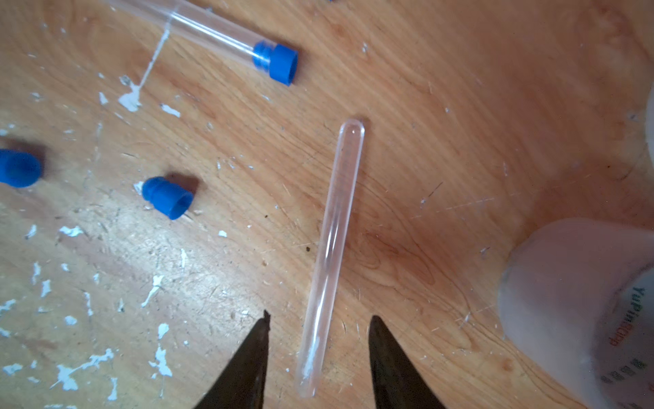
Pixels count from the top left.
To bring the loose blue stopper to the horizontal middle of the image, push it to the right.
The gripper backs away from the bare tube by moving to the left.
